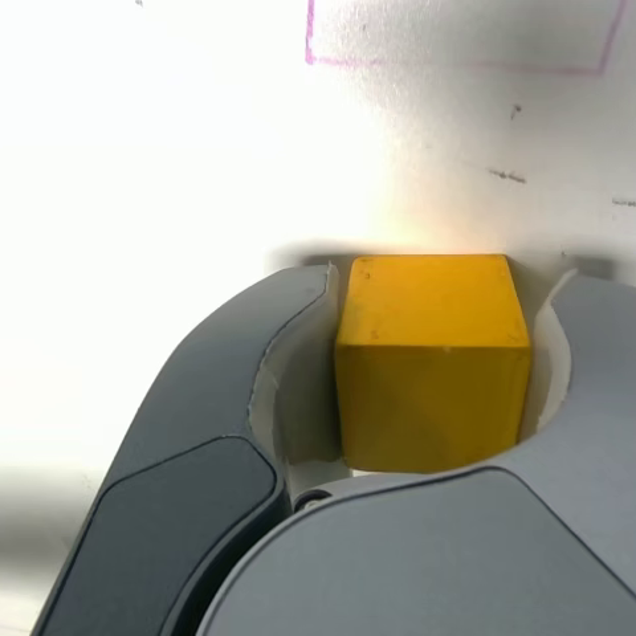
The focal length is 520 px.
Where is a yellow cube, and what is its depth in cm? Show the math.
Location: (431, 362)
Opposite edges: (335, 363), (530, 363)
Span in the image = 530 − 335 = 195 px
True span ≈ 4.0 cm
Distance from the camera = focal length × true span ÷ span in the image = 520 × 4.0 ÷ 195 = 10.7 cm
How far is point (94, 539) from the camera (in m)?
0.06
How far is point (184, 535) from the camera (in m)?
0.06
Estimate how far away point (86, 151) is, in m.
0.14
